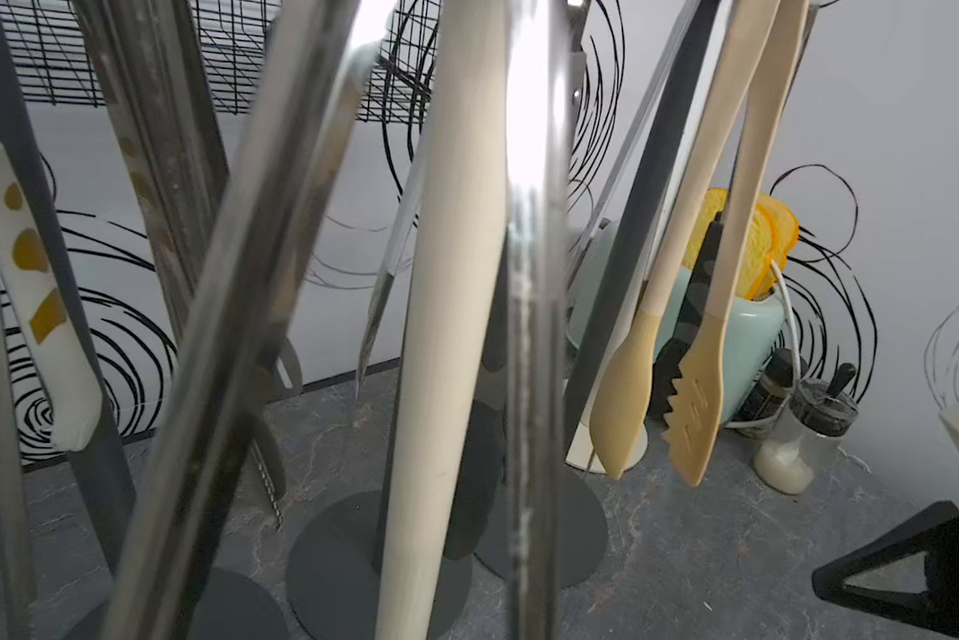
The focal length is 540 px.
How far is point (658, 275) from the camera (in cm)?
29.0
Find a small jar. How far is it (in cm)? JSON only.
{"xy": [792, 455], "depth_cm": 59.4}
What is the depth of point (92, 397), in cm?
18.6
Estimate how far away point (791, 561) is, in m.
0.538
